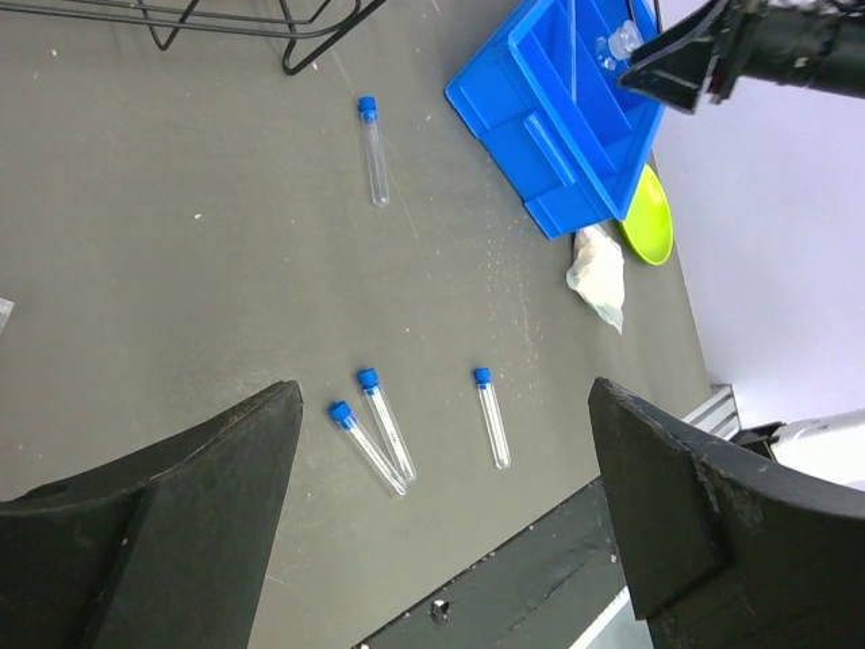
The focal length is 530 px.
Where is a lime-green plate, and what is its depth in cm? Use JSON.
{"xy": [646, 226], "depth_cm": 71.4}
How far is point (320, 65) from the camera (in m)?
0.396
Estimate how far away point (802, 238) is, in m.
0.736
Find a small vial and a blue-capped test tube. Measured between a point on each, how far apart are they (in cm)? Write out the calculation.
Small vial: pixel (481, 375), depth ≈ 44.5 cm
Blue-capped test tube: pixel (368, 377), depth ≈ 36.7 cm
Offset in the image plane ≈ 8.5 cm
Depth offset = 44.5 - 36.7 = 7.8 cm
Distance = √(offset in the image plane² + depth offset²) = √(8.5² + 7.8²) = 11.5 cm
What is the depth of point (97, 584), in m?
0.065
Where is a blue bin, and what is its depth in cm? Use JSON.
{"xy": [572, 156], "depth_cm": 46.8}
